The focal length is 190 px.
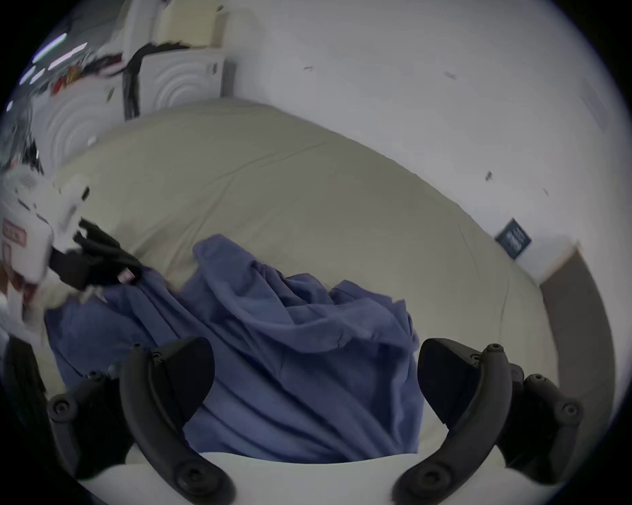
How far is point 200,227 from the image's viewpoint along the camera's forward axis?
8.71 inches

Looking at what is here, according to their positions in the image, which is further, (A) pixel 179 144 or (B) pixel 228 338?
(A) pixel 179 144

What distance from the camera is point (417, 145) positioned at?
66.2 cm

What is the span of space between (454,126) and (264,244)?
839mm

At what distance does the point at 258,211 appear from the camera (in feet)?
0.868

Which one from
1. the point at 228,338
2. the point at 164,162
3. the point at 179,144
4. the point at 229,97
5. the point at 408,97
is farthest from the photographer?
the point at 229,97

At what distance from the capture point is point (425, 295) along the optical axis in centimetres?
25.7

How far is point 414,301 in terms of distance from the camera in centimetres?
24.5

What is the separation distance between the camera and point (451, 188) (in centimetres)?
67.4

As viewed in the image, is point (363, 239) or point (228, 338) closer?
point (228, 338)

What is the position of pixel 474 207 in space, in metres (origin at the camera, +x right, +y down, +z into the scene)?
(0.700, -0.197, 0.648)

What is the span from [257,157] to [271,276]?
27.6cm

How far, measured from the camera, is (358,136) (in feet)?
2.577

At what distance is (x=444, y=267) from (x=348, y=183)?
255mm

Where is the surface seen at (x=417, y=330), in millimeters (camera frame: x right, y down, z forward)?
(134, 104, 218)

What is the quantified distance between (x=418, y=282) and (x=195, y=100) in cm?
107.9

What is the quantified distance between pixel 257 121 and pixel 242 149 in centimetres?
22.7

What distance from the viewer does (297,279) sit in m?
0.214

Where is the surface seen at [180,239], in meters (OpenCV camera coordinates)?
(-0.171, -0.016, 0.203)

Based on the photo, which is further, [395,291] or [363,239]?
[363,239]

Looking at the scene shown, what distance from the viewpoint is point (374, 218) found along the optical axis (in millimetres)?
332

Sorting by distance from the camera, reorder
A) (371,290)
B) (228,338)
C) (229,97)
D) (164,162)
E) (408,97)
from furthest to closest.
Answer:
(229,97) → (408,97) → (164,162) → (371,290) → (228,338)

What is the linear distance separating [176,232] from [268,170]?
20.3cm
